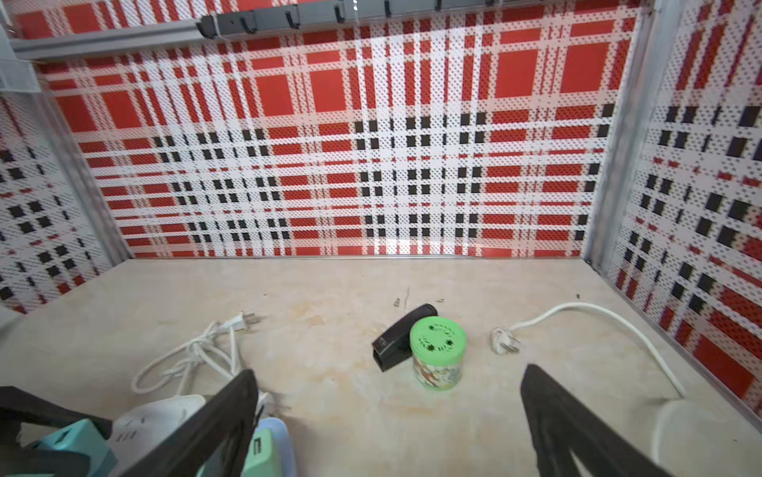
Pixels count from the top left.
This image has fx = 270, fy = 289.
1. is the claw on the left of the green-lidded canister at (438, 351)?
yes
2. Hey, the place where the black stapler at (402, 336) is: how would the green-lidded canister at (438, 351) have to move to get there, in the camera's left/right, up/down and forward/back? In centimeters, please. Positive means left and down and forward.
[4.0, -0.2, 3.8]
